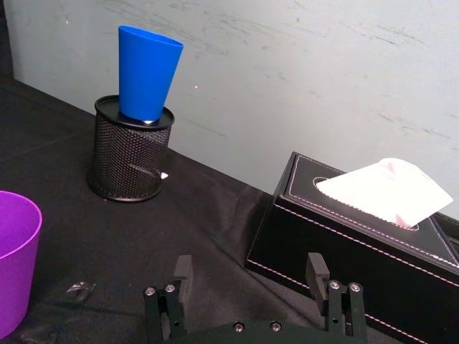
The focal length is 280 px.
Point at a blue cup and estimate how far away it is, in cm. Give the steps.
Location: (147, 73)
Opposite edges: (118, 70), (171, 84)
Apparent size = √((171 - 118)² + (84 - 70)²) = 55 px
Physical size ≈ 5.2 cm
Depth = focal length × physical size / apparent size = 280 × 5.2 / 55 = 26.5 cm
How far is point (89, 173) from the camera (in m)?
0.348
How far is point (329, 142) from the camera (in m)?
0.636
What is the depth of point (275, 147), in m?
0.685
